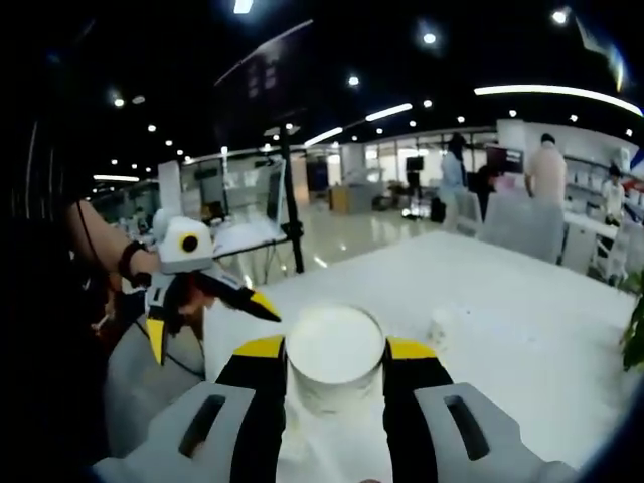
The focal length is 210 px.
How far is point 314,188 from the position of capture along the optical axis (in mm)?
5441

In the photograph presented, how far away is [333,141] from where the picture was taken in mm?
5323

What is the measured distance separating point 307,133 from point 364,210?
2544 millimetres

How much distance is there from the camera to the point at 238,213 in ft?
16.066

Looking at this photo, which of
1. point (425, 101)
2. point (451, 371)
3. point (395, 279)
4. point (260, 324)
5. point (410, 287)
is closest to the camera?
point (451, 371)

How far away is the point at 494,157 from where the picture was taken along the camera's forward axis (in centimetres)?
201.0

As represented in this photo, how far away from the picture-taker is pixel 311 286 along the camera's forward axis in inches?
25.95

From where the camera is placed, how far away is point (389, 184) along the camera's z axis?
5.108m

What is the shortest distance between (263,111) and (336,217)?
458.6 cm

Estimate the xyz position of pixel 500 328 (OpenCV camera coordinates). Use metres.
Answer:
(0.390, 0.195, 0.355)

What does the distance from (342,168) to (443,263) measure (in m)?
5.167

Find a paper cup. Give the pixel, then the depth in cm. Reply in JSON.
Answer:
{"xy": [335, 359], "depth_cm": 9.4}

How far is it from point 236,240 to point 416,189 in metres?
4.696

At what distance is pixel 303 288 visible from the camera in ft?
2.141

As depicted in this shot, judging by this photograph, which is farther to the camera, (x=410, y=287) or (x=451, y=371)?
(x=410, y=287)

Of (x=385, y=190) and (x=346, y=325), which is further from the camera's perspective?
(x=385, y=190)

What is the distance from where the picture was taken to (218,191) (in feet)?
16.644

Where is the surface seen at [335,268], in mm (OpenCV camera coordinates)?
(10, 85, 778)
